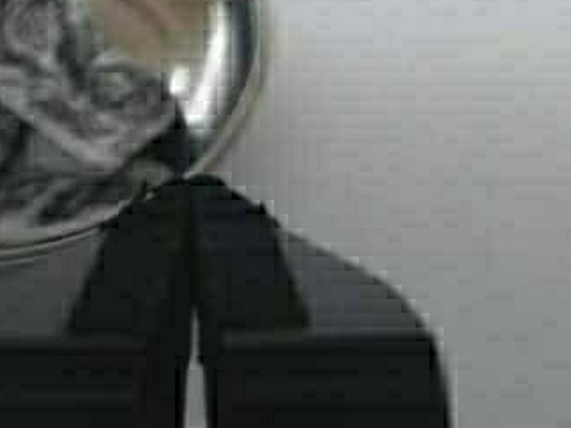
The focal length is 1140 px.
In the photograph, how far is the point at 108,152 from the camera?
537mm

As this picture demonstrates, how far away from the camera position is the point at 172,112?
55.5 centimetres

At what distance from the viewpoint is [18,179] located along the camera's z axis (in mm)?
555

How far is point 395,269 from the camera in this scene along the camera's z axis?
0.56 metres

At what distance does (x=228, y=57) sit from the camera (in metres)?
0.60

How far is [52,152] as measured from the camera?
1.821 feet

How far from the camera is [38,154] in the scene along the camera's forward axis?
0.56 m
